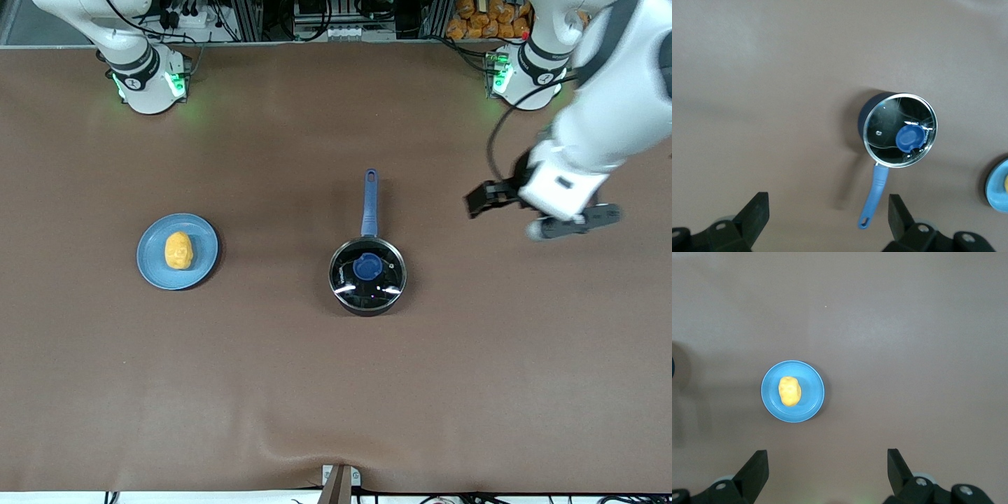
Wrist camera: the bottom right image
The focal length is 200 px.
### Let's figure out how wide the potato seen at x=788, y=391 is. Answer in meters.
0.065 m

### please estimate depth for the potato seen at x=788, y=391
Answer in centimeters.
60.1 cm

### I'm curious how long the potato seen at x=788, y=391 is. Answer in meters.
0.090 m

